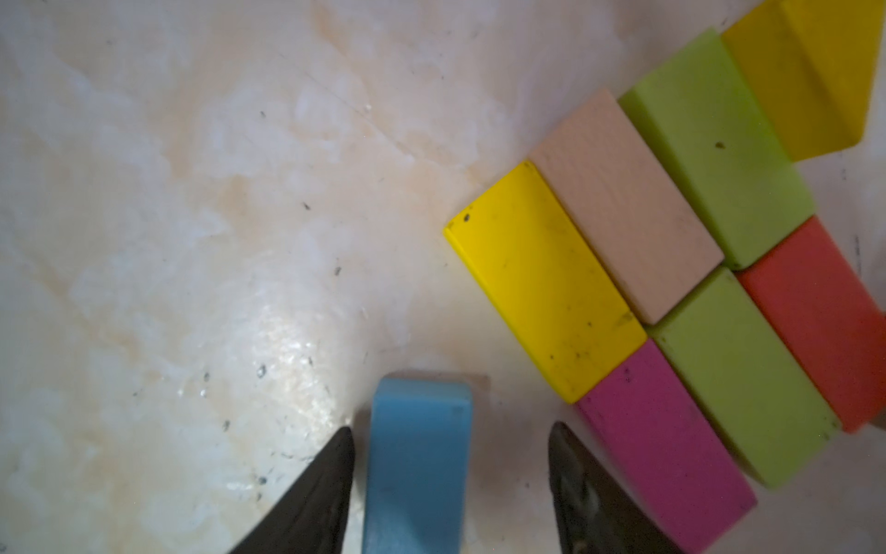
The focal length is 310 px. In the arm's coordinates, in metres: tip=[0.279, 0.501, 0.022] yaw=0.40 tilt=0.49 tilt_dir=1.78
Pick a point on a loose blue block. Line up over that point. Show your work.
Loose blue block: at (416, 478)
Spot straight below the gripper: (445, 450)
Offset right in the picture ≈ -0.008 m
Offset up in the picture ≈ -0.002 m
Picture right, in the arm's axes = (cos(yaw), sin(yaw)) = (cos(0.40), sin(0.40)) = (0.921, 0.389)
Picture up, in the arm's axes = (-sin(yaw), cos(yaw)) = (-0.389, 0.921)
Move = offset right * picture right + offset up * picture up = -0.008 * (0.921, 0.389) + (-0.002) * (-0.389, 0.921) = (-0.007, -0.005) m
New position = tip + move = (0.279, 0.501) + (-0.007, -0.005) = (0.272, 0.496) m
Length of the move = sqrt((-0.007)^2 + (-0.005)^2) = 0.009 m
Lined up before the move (within 0.02 m)? 0.009 < 0.02, so yes
